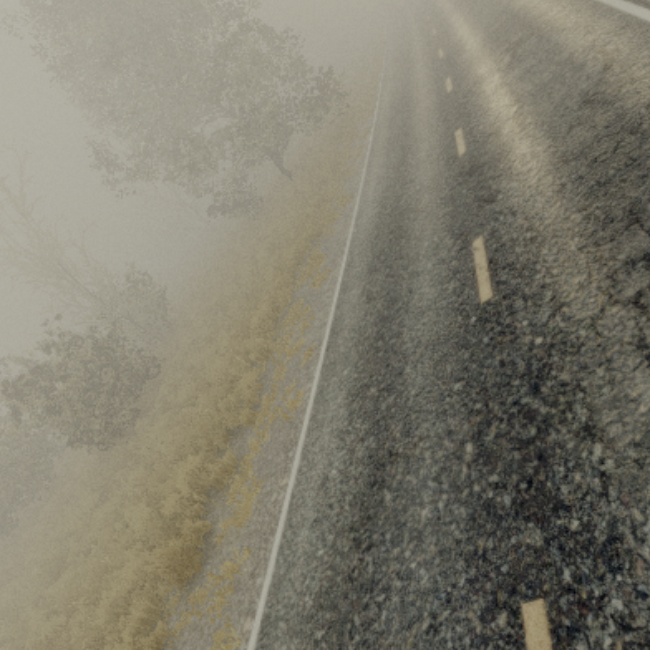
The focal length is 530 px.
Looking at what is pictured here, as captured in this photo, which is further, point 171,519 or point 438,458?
point 171,519

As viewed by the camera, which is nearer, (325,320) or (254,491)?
(254,491)

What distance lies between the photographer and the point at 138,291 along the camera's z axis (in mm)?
27222

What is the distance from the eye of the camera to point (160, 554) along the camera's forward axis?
863cm

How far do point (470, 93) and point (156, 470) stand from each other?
1204cm

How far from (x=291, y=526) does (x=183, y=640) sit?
8.01ft

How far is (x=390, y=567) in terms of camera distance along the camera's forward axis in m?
4.99

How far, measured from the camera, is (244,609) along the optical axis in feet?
22.8

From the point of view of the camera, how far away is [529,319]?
5.51m

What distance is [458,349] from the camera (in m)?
6.22

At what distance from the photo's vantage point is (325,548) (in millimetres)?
6024

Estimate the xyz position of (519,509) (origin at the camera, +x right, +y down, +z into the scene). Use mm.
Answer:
(1531, 1428, 4212)

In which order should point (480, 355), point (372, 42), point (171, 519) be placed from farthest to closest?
point (372, 42), point (171, 519), point (480, 355)

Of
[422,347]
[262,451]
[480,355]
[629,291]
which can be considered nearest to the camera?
[629,291]

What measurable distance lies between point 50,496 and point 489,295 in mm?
22730

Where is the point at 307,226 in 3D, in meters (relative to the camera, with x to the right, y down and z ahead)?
(-0.53, -3.24, 16.99)

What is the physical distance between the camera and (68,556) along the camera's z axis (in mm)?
14503

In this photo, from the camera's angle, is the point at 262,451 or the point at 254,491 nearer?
the point at 254,491

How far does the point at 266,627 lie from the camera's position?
610 cm

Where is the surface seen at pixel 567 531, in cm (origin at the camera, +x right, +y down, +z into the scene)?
(172, 144, 379)

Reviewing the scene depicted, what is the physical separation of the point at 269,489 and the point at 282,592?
2.31 metres

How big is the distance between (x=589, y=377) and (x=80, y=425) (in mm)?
17408
